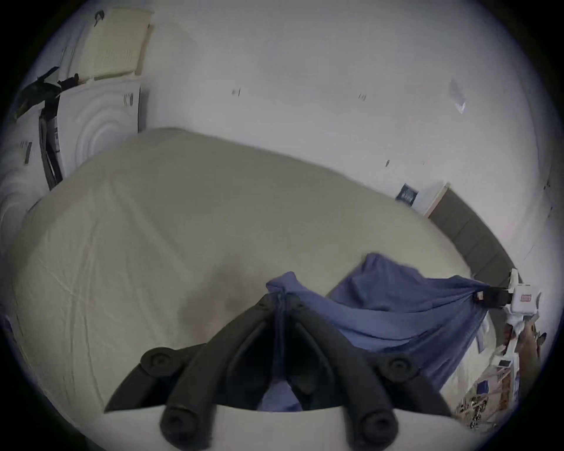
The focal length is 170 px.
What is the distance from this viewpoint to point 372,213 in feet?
2.108

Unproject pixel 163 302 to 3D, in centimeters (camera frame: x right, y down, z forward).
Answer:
(-17.9, 11.5, 19.3)

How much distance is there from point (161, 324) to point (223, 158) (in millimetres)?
588

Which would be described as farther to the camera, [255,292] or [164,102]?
[164,102]

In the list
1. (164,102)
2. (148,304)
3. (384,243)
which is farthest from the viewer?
(164,102)

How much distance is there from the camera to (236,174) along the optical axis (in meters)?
0.521

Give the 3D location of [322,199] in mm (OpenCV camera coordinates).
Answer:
(142, -95, 576)

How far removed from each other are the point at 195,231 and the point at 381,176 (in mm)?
1079

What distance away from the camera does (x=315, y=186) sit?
64.1cm

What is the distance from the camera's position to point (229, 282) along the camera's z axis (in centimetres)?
25.7

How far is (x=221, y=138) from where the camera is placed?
32.66 inches

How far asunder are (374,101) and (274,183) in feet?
2.474

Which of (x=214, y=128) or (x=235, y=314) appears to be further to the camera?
(x=214, y=128)

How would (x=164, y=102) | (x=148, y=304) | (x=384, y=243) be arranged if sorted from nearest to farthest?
1. (x=148, y=304)
2. (x=384, y=243)
3. (x=164, y=102)

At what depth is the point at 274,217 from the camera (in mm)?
415

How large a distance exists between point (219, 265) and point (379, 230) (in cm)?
55.4

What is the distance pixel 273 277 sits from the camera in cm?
29.3

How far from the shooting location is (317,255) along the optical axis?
0.365m

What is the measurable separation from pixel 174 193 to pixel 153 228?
126 millimetres

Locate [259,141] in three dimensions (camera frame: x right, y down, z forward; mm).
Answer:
(-126, -476, 855)

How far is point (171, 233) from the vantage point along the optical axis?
0.280 meters

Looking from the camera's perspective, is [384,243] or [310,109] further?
[310,109]

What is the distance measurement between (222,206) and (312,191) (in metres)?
0.348
